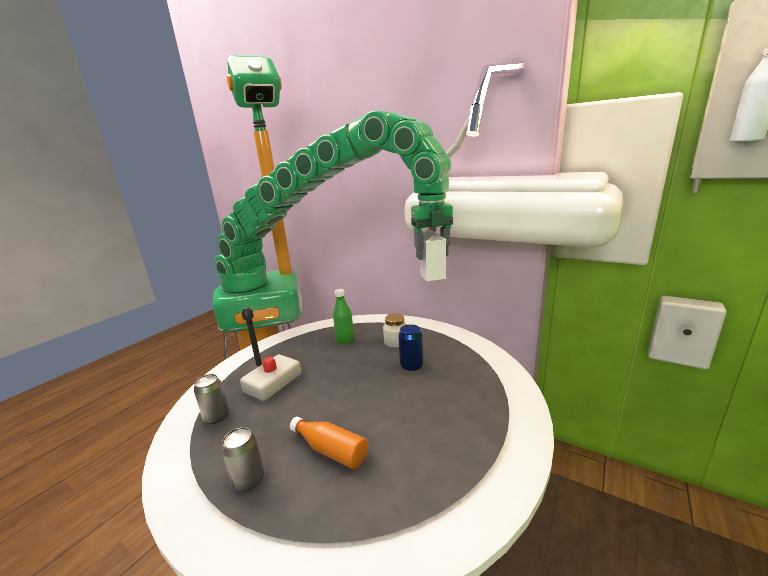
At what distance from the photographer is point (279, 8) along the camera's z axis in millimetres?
1473

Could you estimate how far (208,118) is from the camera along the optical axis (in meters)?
1.931

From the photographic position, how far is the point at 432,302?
5.170 ft

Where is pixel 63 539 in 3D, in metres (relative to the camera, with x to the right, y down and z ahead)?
(-1.246, 0.978, 1.397)

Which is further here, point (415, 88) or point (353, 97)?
point (353, 97)

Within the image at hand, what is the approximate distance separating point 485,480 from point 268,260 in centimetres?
173.4

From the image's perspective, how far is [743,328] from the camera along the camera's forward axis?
117.8 centimetres

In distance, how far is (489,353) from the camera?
3.444 ft

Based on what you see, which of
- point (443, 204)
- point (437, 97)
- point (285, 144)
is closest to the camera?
point (443, 204)

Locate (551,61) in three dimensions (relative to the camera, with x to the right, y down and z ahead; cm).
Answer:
(49.3, -66.6, 105.7)

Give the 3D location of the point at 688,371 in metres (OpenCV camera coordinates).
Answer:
(1.105, 0.303, 1.304)

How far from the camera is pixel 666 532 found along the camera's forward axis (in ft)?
4.143

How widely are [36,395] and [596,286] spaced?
3251mm

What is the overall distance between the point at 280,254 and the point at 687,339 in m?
1.500

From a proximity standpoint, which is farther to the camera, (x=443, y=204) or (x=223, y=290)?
(x=223, y=290)

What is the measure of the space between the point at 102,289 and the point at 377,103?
3.278m

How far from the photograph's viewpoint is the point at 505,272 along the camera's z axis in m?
1.353

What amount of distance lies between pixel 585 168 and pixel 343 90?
95.8 centimetres

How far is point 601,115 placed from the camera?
1130mm

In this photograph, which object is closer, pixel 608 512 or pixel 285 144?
pixel 608 512

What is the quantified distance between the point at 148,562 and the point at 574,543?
1515mm

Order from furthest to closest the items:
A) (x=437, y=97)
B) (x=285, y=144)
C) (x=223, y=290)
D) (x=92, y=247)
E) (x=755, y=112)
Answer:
(x=92, y=247)
(x=285, y=144)
(x=223, y=290)
(x=437, y=97)
(x=755, y=112)

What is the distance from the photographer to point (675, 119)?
1.044m
